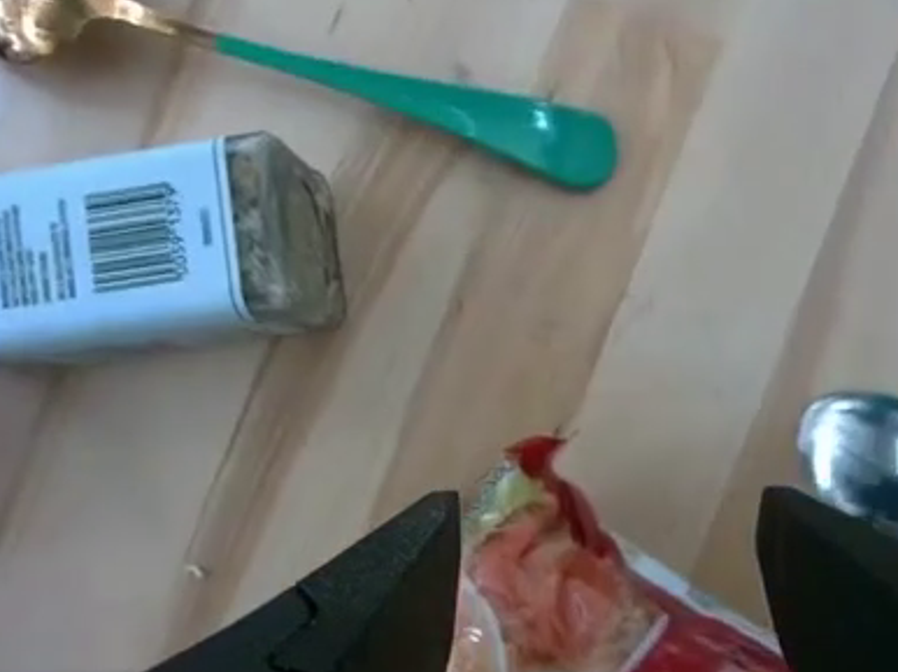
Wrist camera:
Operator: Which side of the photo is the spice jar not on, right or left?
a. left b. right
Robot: b
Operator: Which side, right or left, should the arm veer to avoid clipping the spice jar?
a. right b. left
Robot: a
